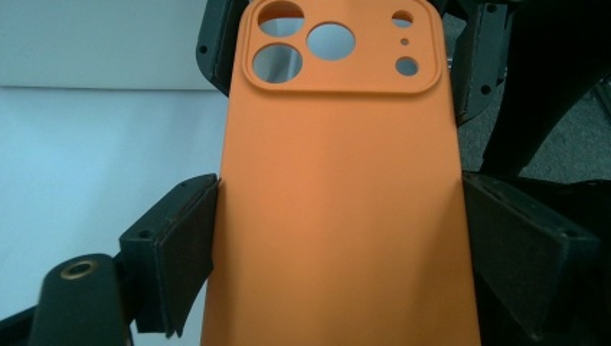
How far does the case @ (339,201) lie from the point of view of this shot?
Maybe 8.6 cm.
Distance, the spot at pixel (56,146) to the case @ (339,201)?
My estimate is 26.7 cm.
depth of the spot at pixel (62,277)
5.7 cm, roughly.
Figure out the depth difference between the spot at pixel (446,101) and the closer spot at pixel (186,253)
My estimate is 2.5 cm.
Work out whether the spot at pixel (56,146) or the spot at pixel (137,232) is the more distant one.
The spot at pixel (56,146) is more distant.
